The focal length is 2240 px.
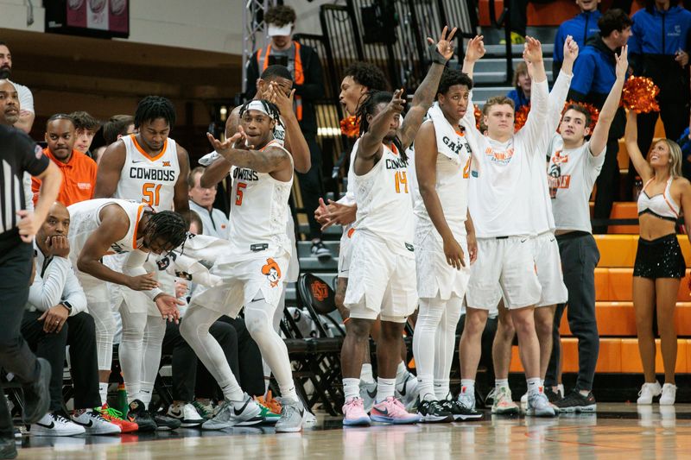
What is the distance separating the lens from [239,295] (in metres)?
13.9

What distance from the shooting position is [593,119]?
1956 centimetres

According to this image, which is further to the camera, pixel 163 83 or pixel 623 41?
pixel 163 83

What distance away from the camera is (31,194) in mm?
13547

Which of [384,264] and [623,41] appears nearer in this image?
[384,264]

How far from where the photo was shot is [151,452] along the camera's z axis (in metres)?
11.2

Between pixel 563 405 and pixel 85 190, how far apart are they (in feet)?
12.5

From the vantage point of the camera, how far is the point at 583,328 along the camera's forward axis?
17.1 meters

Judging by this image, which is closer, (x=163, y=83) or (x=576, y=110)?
(x=576, y=110)

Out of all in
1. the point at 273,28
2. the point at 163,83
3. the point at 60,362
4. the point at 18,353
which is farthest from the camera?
the point at 163,83

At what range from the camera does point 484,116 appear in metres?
16.4

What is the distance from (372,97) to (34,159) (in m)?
4.00

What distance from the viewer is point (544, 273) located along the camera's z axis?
15922mm

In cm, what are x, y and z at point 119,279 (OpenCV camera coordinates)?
(-135, 29, 1336)

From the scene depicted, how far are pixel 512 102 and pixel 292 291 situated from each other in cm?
575

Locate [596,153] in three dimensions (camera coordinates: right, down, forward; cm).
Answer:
(193, -59, 1727)

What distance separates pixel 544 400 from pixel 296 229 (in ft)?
25.5

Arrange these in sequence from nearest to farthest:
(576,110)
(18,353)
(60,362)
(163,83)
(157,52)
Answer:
(18,353)
(60,362)
(576,110)
(157,52)
(163,83)

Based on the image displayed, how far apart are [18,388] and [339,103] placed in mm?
11149

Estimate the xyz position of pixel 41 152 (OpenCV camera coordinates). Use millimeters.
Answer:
(-1468, -375, 10805)

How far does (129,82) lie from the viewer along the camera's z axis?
36.7 meters

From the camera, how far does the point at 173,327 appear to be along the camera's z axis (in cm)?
1523

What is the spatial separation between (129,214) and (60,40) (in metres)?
17.0
